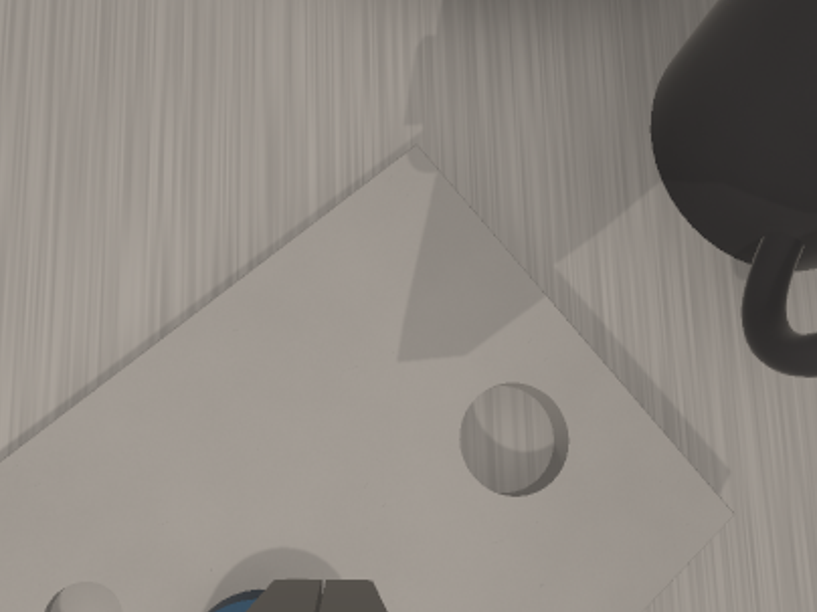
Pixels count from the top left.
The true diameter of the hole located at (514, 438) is 2.9 centimeters.
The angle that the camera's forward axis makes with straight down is 16 degrees.
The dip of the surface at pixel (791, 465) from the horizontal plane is 0 degrees.
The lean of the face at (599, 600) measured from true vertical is 90 degrees.
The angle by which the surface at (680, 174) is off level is 85 degrees.
